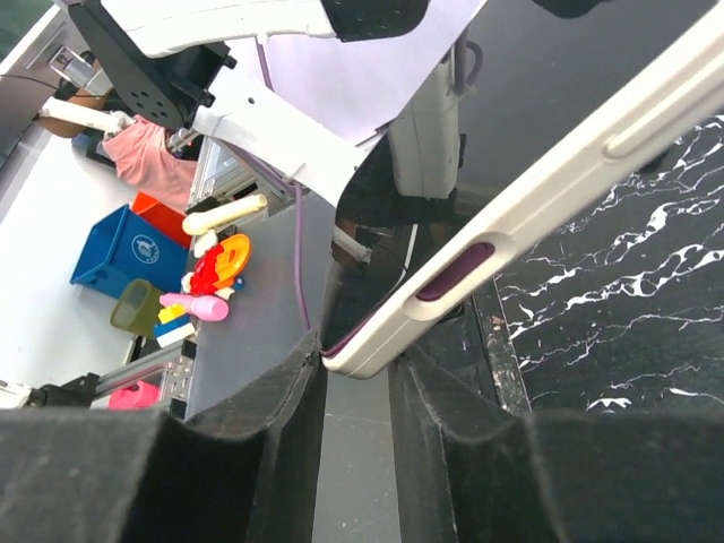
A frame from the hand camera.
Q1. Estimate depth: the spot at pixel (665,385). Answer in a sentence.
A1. The range from the camera to the spot at pixel (665,385) is 37 cm.

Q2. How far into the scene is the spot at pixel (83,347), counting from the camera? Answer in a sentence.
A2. The picture puts the spot at pixel (83,347) at a depth of 220 cm.

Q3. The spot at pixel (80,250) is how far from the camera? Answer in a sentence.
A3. The estimated depth of the spot at pixel (80,250) from the camera is 232 cm.

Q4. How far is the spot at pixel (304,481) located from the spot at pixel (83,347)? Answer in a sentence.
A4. The spot at pixel (304,481) and the spot at pixel (83,347) are 255 cm apart.

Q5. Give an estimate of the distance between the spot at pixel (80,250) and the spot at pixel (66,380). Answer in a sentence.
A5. The real-world distance between the spot at pixel (80,250) and the spot at pixel (66,380) is approximately 68 cm.

